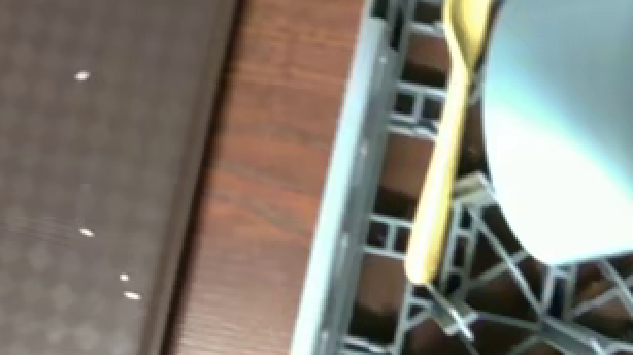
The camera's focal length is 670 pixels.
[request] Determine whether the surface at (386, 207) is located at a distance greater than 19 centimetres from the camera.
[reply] yes
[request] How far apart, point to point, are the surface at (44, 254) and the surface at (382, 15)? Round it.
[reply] approximately 22 centimetres
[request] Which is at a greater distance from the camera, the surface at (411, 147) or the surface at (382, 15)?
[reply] the surface at (411, 147)
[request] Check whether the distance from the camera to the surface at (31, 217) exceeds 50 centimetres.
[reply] no
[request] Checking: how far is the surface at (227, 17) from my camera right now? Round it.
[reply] approximately 36 centimetres
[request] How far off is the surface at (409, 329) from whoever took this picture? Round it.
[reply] approximately 33 centimetres
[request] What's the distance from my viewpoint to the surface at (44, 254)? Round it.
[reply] approximately 36 centimetres
